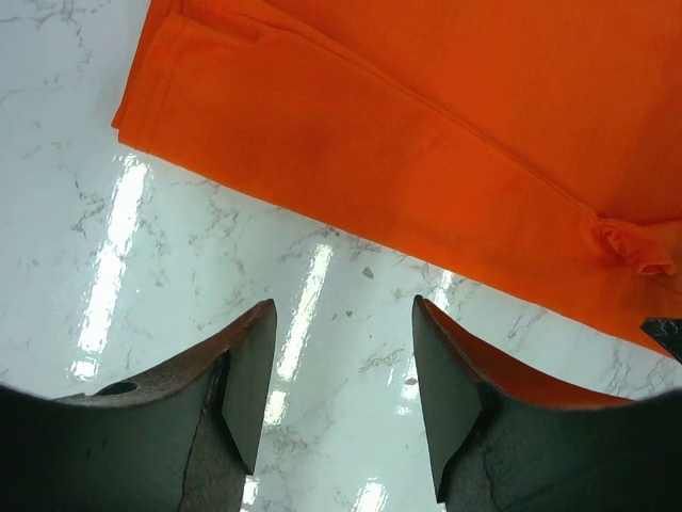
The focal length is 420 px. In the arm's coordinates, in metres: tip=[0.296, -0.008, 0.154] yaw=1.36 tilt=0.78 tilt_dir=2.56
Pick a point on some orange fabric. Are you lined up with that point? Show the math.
Orange fabric: pixel (496, 139)
Going straight down, the gripper lands at: (273, 252)
Error right in the picture ≈ 0.174 m
Error up in the picture ≈ 0.079 m
Picture right, in the arm's axes = (cos(yaw), sin(yaw)) = (cos(1.36), sin(1.36)) = (0.209, 0.978)
Picture up, in the arm's axes = (-sin(yaw), cos(yaw)) = (-0.978, 0.209)
Move = error right × picture right + error up × picture up = 0.174 × (0.209, 0.978) + 0.079 × (-0.978, 0.209) = (-0.041, 0.187) m
New position = tip + move = (0.296, -0.008) + (-0.041, 0.187) = (0.255, 0.179) m
Distance to move = √((-0.041)² + 0.187²) = 0.191 m
Lined up (within 0.02 m)? 0.191 ≥ 0.02, so no
